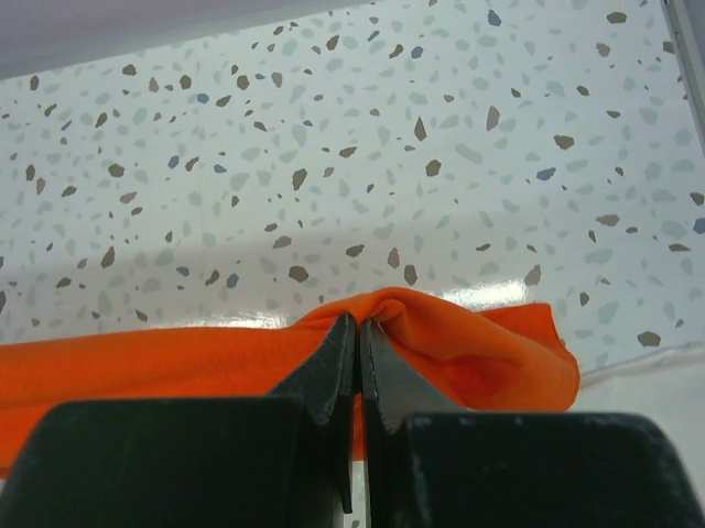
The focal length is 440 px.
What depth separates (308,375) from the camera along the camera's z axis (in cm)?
8.9

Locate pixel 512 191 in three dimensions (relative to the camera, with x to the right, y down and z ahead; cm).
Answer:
(14.9, -7.8, 42.6)

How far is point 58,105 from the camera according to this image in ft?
1.699

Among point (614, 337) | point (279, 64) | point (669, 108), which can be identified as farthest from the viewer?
point (279, 64)

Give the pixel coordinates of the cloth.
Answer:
(442,330)

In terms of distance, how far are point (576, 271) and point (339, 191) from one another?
24.4cm

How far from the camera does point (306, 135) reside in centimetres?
46.7

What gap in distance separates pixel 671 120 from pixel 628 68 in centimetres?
6.8

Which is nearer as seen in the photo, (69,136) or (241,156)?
(241,156)

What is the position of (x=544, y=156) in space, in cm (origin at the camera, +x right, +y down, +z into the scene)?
(18.2, -11.4, 42.9)

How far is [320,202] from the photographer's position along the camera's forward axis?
451 millimetres

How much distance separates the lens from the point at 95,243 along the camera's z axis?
47.8 cm

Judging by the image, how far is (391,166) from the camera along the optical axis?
448 mm

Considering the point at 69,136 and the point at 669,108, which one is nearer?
the point at 669,108

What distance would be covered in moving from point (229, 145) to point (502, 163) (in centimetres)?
29.2

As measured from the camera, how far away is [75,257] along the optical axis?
0.478 m

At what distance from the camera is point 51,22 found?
0.499 meters

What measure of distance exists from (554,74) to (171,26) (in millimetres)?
443
